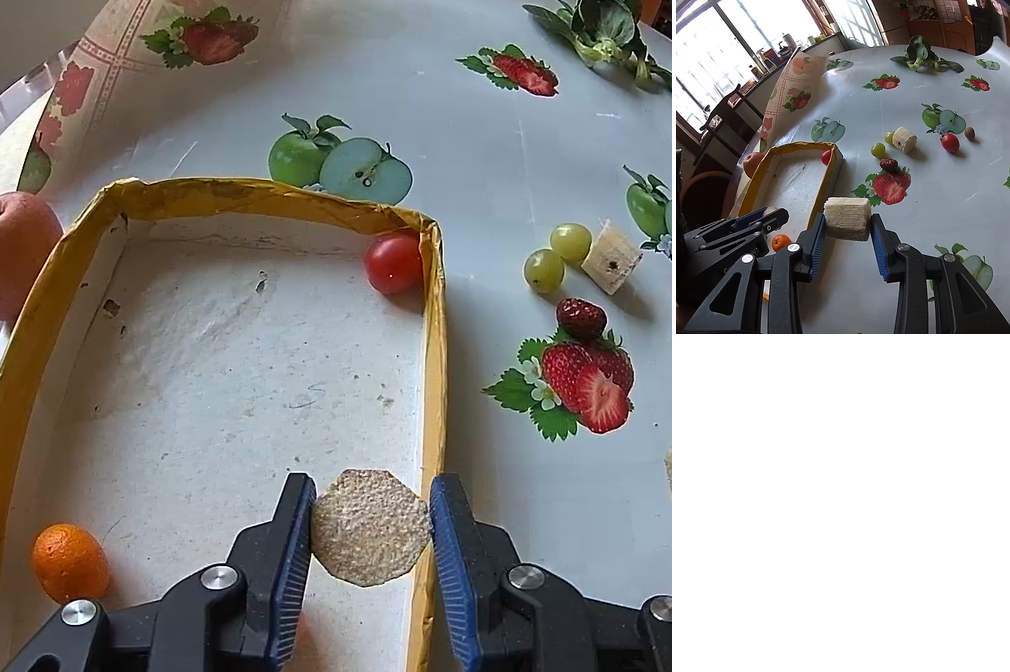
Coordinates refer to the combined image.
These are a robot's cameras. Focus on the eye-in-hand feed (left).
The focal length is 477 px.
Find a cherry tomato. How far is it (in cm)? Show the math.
Pixel: (392, 263)
Edge pixels: (390, 235), (396, 294)
Apparent size = √((396 - 390)² + (294 - 235)²) = 59 px
Physical size ≈ 3.1 cm
Depth = focal length · physical size / apparent size = 477 · 3.1 / 59 = 25.1 cm
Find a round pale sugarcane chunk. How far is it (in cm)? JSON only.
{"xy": [369, 536], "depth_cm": 10.9}
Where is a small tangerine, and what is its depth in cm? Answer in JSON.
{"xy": [70, 561], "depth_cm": 14.8}
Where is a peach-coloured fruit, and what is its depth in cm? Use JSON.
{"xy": [5, 254], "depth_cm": 18.9}
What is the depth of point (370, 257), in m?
0.234
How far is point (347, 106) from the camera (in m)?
0.296
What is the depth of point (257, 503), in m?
0.198
